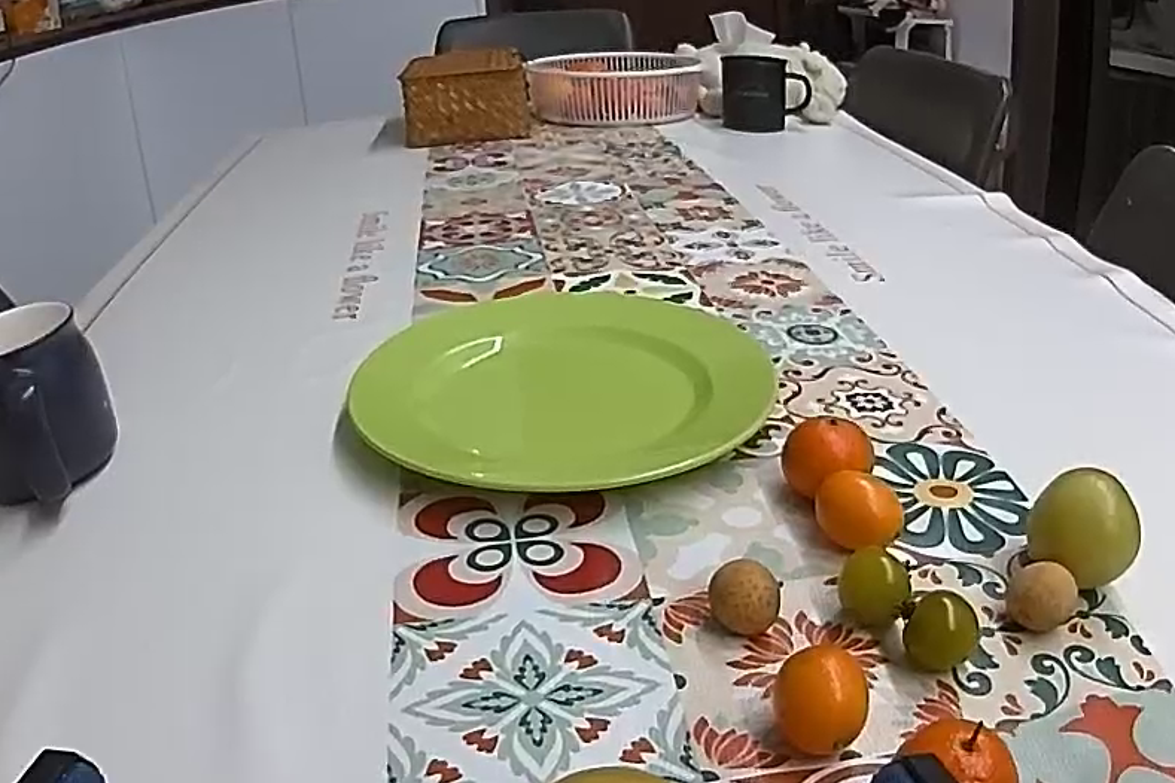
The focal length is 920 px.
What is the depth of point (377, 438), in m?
0.43
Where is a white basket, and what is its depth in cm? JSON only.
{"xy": [575, 88], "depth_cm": 111.7}
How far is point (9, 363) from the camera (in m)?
0.41
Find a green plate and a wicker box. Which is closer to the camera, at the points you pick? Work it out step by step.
Green plate: at (535, 392), depth ~ 48.4 cm
Wicker box: at (460, 96), depth ~ 106.7 cm
Compare the depths: 48.4 < 106.7
Answer: green plate
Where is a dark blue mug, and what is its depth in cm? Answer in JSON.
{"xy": [30, 411], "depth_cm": 40.4}
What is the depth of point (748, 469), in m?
0.42
